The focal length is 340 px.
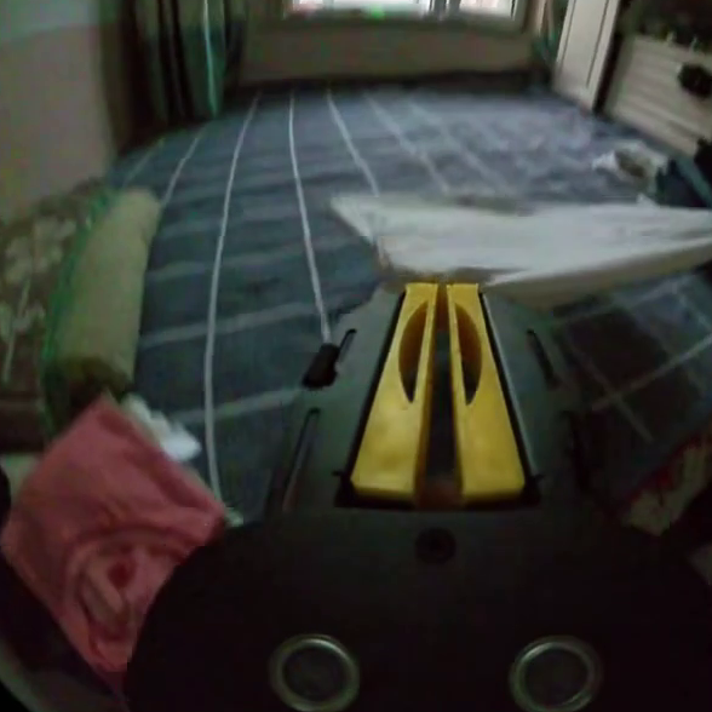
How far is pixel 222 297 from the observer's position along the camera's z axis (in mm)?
663

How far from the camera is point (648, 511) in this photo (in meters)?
0.360

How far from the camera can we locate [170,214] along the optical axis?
871mm

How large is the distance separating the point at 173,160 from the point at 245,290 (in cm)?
91.7

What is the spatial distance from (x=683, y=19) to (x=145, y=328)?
9.026ft

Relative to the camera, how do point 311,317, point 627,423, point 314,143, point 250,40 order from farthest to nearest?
1. point 250,40
2. point 314,143
3. point 311,317
4. point 627,423

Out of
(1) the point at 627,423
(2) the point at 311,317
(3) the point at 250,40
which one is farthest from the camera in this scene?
(3) the point at 250,40

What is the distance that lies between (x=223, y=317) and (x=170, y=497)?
355mm

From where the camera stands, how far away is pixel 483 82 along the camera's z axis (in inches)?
66.80

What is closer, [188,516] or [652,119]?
[188,516]

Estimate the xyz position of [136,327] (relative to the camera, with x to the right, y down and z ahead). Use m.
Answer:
(-0.424, -0.033, 0.599)

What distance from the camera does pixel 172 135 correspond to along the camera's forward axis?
133.9 cm

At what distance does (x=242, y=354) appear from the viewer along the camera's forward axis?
580mm

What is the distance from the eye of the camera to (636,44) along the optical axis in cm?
89.9

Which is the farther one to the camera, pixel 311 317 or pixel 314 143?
pixel 314 143

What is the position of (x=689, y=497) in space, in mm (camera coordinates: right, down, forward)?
(520, 278, 369)

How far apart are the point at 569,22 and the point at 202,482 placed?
287.8 centimetres

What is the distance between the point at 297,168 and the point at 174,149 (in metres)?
0.691

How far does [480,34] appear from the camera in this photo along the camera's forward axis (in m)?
1.492

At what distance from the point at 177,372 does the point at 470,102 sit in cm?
192.9

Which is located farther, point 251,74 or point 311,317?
point 251,74

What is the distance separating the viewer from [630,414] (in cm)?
44.4

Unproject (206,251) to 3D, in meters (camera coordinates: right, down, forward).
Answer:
(-0.361, -0.226, 0.755)
